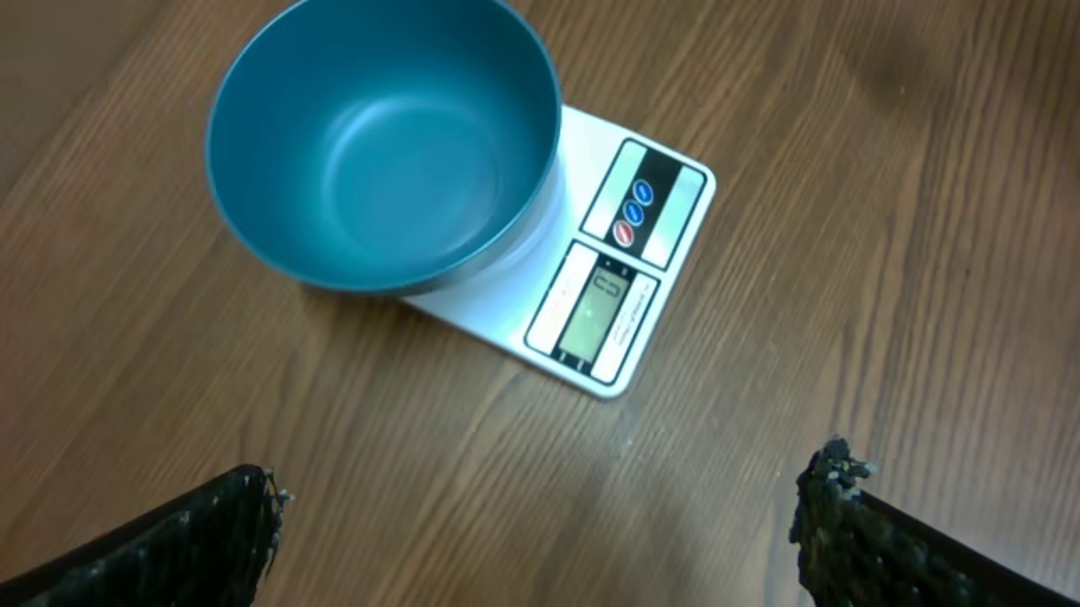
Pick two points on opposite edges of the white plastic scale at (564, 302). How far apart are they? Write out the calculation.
Physical span ~ 15.1 cm
Edge pixels: (512, 352), (622, 128)
Span in the image = sqrt((622 - 512)**2 + (352 - 128)**2) = 250 px
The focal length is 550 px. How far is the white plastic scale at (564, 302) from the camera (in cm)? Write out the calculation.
Depth = focal length * physical span / span in the image = 550 * 15.1 / 250 = 33.2 cm
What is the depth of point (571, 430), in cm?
30.8
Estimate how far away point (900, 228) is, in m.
0.326
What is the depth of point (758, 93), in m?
0.356
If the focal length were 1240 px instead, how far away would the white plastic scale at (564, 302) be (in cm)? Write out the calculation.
Depth = focal length * physical span / span in the image = 1240 * 15.1 / 250 = 74.9 cm
